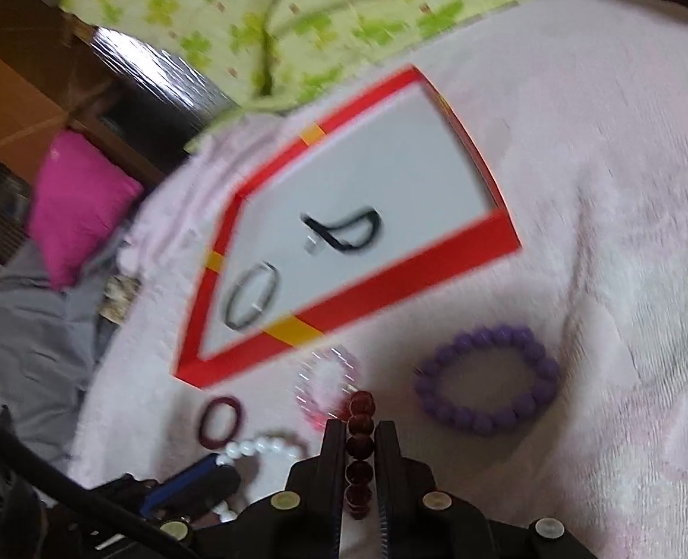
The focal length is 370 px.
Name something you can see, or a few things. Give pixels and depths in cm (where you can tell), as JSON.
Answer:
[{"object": "dark red bead bracelet", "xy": [361, 405]}, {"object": "purple bracelet", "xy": [485, 379]}, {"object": "magenta pillow", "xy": [75, 207], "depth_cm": 74.2}]

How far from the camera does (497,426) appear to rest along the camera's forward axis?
4.92 inches

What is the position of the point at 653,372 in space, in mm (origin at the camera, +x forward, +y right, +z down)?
(96, 115, 29)

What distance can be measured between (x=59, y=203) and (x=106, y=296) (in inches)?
13.28

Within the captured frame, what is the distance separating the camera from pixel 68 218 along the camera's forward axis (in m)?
0.74

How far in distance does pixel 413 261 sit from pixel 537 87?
0.21 meters

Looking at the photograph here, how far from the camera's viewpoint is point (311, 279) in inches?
10.12

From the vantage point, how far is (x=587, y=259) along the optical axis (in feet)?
0.45

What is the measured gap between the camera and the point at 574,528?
0.08 meters

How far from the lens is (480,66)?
1.053ft

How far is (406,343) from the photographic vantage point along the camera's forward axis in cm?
17.9

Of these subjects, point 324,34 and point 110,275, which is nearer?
point 324,34

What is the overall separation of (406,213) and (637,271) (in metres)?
0.15

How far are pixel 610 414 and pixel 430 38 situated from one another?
23.20 inches

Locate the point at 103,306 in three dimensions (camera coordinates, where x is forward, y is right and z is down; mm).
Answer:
(690, -540, 41)

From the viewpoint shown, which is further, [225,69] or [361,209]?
[225,69]

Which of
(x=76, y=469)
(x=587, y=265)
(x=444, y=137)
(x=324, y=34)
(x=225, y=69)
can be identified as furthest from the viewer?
(x=225, y=69)

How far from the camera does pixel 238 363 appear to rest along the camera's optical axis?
244 mm
